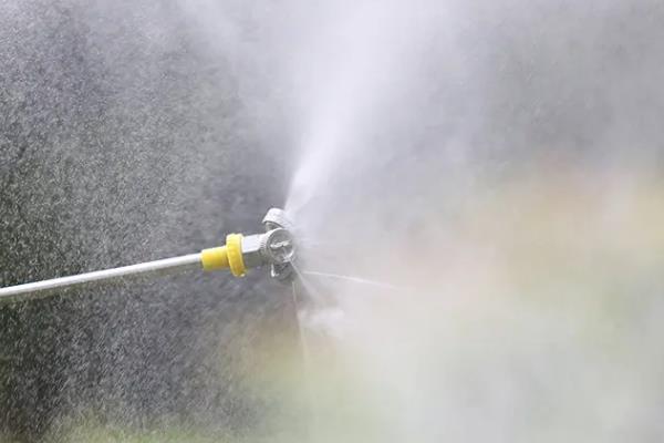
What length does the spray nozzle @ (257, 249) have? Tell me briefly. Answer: 8.0 centimetres.
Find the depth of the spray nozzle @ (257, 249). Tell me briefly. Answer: Close to 92.0 centimetres.
